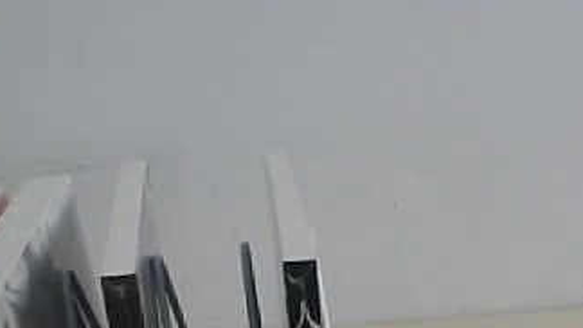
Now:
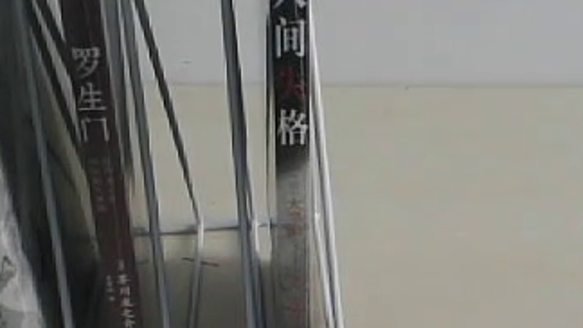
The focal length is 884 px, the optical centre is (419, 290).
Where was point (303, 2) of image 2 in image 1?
[317, 326]
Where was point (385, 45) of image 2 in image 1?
[396, 288]
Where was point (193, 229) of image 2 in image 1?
out of view
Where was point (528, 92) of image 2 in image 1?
[531, 318]
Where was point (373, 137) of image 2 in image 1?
out of view
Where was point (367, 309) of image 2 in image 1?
out of view
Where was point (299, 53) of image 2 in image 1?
out of view
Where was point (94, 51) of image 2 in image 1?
out of view
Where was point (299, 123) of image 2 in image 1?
out of view
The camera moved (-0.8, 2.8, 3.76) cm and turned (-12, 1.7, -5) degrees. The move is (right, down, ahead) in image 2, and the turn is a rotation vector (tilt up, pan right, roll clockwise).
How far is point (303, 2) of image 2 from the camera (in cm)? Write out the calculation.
In image 1: (317, 326)
Lens distortion: small
Without the rotation = (317, 326) rotated by (12, -1.7, 5) degrees = (294, 129)
Disparity in y = 129 - 2 = 127 px
Pixels from centre = 129 - 290 = -161 px
Depth = (focal length * move down - pixels from centre * move ahead) / disparity = (884 * 2.8 - (-161) * 3.76) / 127 = (2475.2 - (-605.36)) / 127 = 3080.56 / 127 = 24.3 cm
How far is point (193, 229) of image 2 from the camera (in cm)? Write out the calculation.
In image 1: out of view, so can't triangulate
Estimated depth ≈ 50.2 cm
